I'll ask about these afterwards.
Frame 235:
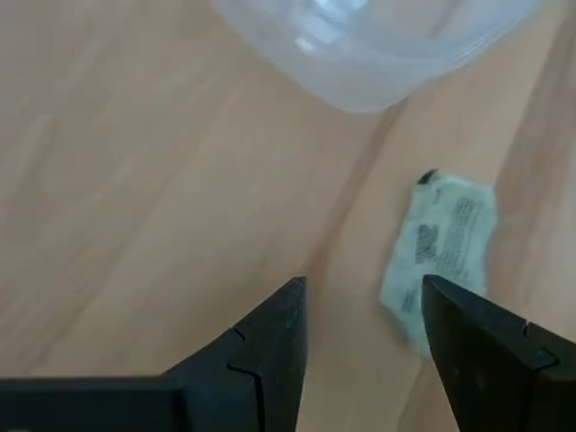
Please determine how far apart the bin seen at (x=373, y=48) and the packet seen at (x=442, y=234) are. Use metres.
It comes to 0.072 meters.
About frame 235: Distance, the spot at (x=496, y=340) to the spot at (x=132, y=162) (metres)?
~0.106 meters
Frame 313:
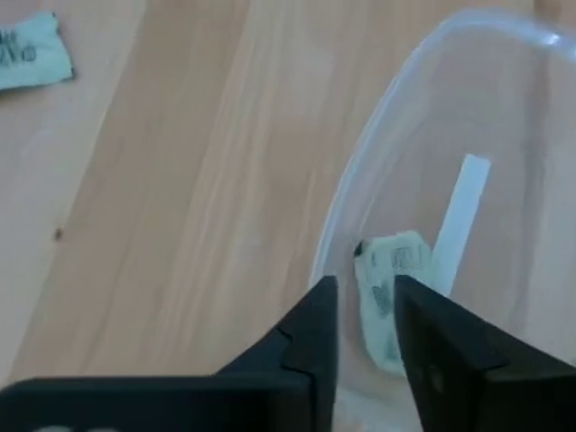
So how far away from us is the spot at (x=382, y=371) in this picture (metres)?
About 0.148 meters.
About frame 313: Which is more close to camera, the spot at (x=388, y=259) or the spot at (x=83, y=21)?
The closer one is the spot at (x=388, y=259).
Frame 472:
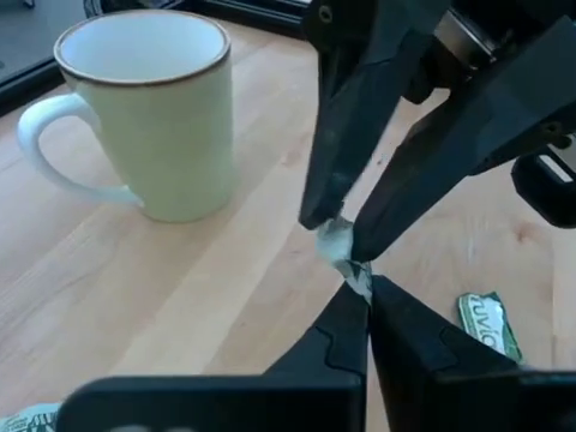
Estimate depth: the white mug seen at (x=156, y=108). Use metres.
Estimated at 0.218 meters.
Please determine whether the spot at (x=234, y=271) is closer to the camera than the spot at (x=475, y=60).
No
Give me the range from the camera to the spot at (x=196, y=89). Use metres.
About 0.222 meters.
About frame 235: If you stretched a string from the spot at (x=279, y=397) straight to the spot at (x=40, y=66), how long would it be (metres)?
Around 0.117 meters, point to point.
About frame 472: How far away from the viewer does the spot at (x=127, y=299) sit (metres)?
0.256 meters, roughly.
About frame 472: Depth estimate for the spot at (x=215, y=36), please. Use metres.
About 0.247 meters.
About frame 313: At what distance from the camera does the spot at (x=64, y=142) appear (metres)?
I'd say 0.179 meters.
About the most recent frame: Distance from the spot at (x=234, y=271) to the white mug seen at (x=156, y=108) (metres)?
I'd say 0.114 meters.
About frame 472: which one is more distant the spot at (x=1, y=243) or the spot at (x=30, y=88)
The spot at (x=30, y=88), it's more distant.
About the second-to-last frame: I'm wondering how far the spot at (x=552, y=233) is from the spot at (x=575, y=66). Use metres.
I'd say 0.089 meters.
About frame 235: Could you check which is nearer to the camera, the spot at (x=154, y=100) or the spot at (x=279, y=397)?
The spot at (x=279, y=397) is nearer.
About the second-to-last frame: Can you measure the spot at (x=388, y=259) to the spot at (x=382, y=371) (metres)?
The distance is about 0.044 meters.
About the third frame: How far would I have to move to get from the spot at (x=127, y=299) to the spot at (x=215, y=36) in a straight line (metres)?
The distance is about 0.174 meters.
